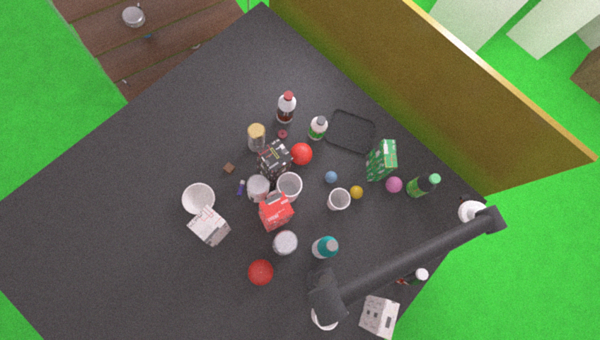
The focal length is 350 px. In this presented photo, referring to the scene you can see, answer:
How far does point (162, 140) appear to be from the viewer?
1144 mm

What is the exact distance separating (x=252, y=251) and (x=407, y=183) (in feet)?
1.875

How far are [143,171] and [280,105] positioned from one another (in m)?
0.485

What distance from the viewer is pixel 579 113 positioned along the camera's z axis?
2.170 m

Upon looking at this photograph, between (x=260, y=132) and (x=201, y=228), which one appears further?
(x=260, y=132)

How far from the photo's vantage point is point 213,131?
117.4cm

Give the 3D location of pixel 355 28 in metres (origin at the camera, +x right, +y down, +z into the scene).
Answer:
(0.186, -0.473, 1.163)

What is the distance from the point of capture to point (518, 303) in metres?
1.795

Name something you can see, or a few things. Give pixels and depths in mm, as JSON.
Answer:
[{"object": "mug", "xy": [288, 185], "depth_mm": 1150}, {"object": "bowl", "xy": [197, 197], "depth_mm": 1103}, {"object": "can", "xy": [256, 137], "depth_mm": 1045}, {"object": "box", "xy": [275, 211], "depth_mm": 927}]

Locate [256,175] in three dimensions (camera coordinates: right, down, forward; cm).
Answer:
(-12.8, 1.6, 102.5)

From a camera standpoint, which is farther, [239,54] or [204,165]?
[239,54]

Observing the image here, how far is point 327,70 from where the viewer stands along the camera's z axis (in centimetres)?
129.3

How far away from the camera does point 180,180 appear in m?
1.115

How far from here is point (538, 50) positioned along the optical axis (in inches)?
86.44

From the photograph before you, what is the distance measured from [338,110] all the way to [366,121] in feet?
0.350

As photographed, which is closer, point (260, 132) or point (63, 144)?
point (260, 132)

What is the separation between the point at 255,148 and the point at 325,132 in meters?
0.253

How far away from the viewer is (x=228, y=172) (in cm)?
111.9
